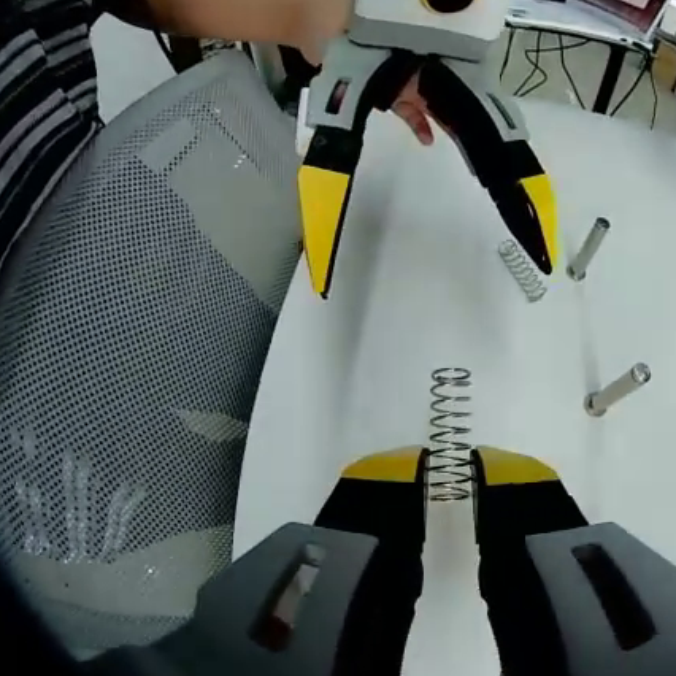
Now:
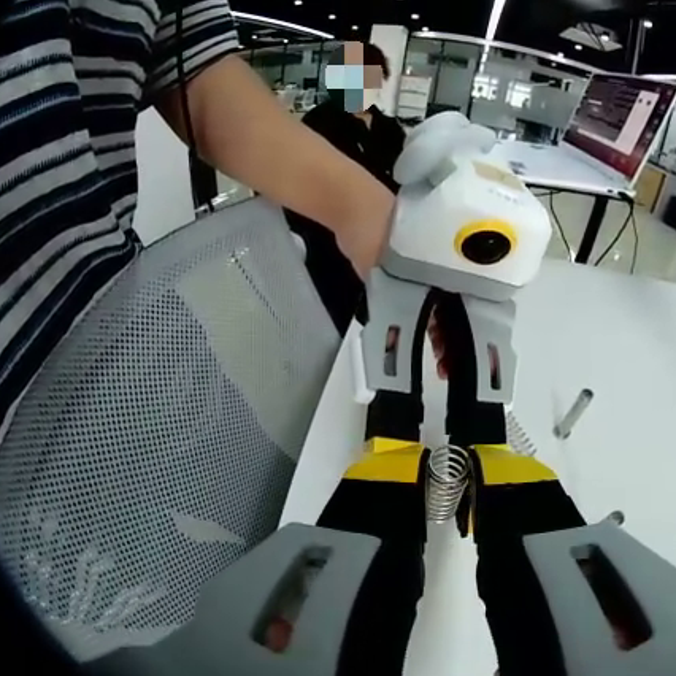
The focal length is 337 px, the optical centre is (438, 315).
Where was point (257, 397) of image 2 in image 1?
[237, 247]
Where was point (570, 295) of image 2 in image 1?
[584, 139]
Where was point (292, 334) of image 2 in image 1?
[274, 179]
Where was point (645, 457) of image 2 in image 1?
[668, 310]
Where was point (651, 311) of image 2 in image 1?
[672, 167]
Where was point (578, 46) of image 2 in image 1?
out of view
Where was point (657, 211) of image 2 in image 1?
out of view
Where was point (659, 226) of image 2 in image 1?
out of view
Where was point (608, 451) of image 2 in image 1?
[628, 296]
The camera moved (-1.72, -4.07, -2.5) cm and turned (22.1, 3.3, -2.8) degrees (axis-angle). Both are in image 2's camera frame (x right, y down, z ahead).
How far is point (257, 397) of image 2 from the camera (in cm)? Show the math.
Match in image 1: (237, 247)
Lens distortion: too large to triangulate
Depth ≈ 23.7 cm
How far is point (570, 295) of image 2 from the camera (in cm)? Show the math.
Match in image 1: (584, 139)
Lens distortion: too large to triangulate
Depth ≈ 52.2 cm
